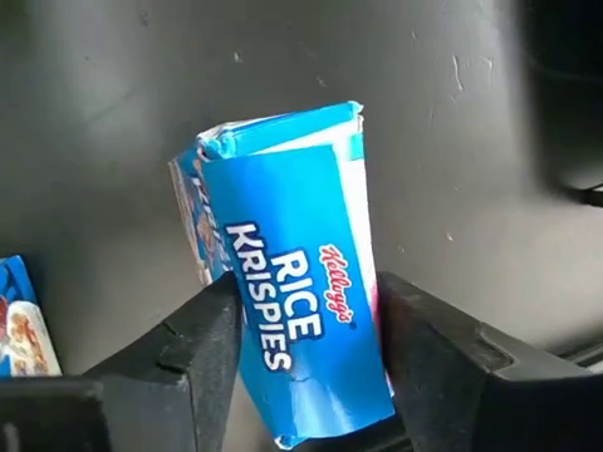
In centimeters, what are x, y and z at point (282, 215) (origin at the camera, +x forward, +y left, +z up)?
(8.4, 0.4, 0.2)

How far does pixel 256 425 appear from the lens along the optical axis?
22.6cm

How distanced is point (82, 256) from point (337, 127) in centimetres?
15.8

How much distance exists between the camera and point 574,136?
261mm

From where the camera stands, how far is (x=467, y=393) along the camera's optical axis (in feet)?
0.213

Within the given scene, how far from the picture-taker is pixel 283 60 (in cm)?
20.4

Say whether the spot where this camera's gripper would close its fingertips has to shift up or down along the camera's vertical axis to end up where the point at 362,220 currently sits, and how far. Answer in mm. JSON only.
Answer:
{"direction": "up", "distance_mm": 20}

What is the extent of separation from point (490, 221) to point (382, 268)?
0.244ft

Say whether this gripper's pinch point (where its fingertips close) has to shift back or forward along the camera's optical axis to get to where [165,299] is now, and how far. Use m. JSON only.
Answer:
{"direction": "forward", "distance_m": 0.093}

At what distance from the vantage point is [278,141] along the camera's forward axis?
82 millimetres

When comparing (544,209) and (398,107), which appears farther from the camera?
(544,209)

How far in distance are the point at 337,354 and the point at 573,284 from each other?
9.91 inches

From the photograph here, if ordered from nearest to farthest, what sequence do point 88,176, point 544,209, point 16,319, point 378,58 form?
1. point 16,319
2. point 88,176
3. point 378,58
4. point 544,209

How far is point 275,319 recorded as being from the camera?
9.0cm

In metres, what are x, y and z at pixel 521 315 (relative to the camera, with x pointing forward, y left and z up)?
(0.268, -0.140, -0.057)

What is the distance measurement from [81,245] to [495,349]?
18.3 cm

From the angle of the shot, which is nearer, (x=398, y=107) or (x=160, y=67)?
(x=160, y=67)

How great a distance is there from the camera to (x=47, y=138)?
178mm

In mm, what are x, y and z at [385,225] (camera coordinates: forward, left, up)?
(232, -46, 0)

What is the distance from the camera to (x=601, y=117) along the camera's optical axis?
26.5 centimetres

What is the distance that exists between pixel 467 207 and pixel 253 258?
193 millimetres

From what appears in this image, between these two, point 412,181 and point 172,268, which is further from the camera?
point 412,181

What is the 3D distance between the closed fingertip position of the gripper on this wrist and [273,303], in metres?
0.023

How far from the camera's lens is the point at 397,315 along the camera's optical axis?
0.090 m

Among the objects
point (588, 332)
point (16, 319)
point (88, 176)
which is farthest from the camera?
point (588, 332)

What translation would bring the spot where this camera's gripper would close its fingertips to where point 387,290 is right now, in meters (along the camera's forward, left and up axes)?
(-0.014, -0.015, 0.004)

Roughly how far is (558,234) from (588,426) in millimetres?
261
